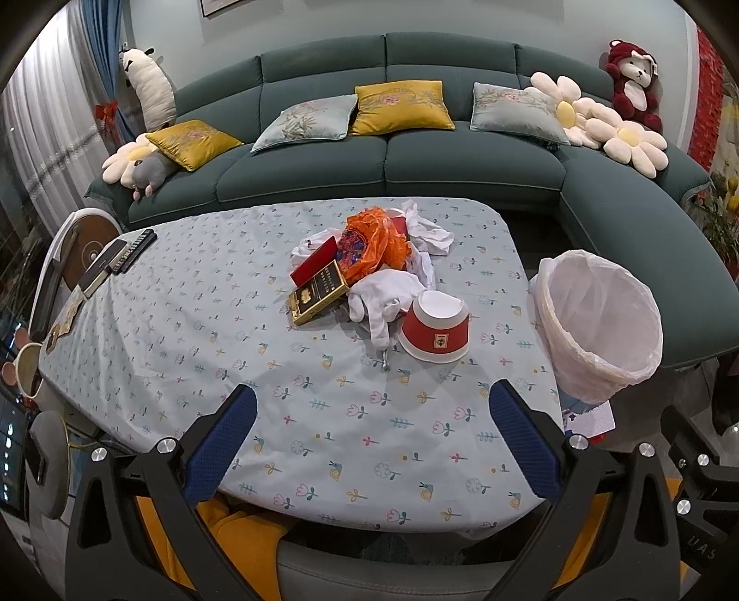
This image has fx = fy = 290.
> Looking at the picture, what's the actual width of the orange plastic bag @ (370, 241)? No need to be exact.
104mm
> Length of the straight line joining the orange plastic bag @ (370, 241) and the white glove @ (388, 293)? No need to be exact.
77mm
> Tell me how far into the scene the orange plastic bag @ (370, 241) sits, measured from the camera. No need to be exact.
384mm
